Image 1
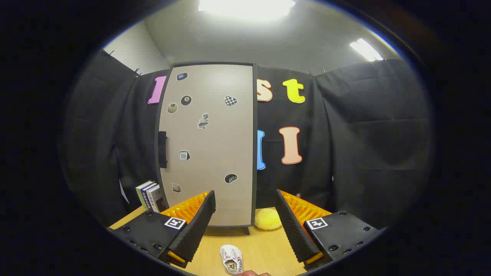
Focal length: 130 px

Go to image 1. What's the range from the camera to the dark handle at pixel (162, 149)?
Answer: Around 36.3cm.
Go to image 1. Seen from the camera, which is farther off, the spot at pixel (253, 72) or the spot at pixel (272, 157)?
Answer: The spot at pixel (272, 157).
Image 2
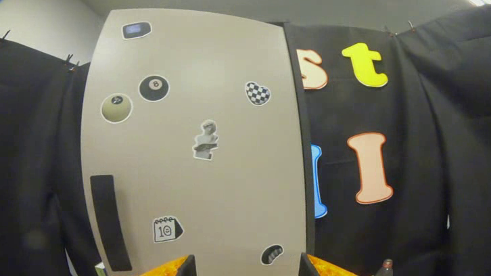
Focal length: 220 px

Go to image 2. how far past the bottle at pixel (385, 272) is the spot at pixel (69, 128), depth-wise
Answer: Around 34.3cm.
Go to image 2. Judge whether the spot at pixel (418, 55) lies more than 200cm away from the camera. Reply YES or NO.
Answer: NO.
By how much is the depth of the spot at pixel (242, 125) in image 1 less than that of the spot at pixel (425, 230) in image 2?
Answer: 20.4cm.
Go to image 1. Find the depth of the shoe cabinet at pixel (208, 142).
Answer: Around 42.0cm.
